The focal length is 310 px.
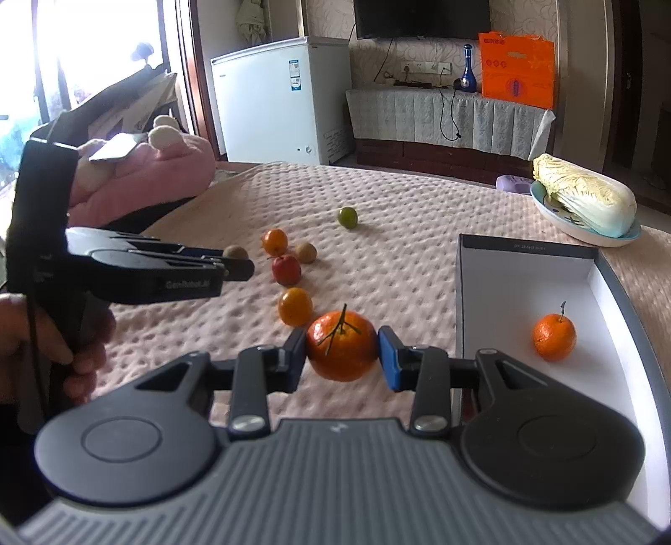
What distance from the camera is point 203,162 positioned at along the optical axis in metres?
0.514

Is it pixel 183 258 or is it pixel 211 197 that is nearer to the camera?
pixel 183 258

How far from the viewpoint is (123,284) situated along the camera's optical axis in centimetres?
12.9

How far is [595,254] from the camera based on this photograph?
0.849ft

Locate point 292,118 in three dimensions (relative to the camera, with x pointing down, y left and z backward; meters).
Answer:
(-0.856, 0.294, -1.761)

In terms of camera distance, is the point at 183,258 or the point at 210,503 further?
the point at 183,258

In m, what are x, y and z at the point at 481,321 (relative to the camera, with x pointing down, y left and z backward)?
(0.056, -0.125, -0.252)

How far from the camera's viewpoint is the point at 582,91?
1.276 metres

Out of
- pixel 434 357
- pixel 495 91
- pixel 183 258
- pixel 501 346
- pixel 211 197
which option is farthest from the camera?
pixel 495 91

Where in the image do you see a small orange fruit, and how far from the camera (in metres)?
(295, 305), 0.264 metres

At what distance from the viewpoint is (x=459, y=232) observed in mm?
384

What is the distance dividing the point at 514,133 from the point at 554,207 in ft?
4.171

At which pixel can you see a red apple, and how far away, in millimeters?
[286, 269], 317 millimeters

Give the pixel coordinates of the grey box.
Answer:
(463, 293)

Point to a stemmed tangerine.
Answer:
(342,350)

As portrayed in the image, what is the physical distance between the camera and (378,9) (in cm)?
158.8

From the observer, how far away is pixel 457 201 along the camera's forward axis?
0.457 m

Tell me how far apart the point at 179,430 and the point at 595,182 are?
507 millimetres

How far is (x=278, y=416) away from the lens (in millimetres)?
201

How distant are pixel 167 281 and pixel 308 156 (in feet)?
6.058

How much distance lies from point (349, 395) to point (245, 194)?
1.419 ft
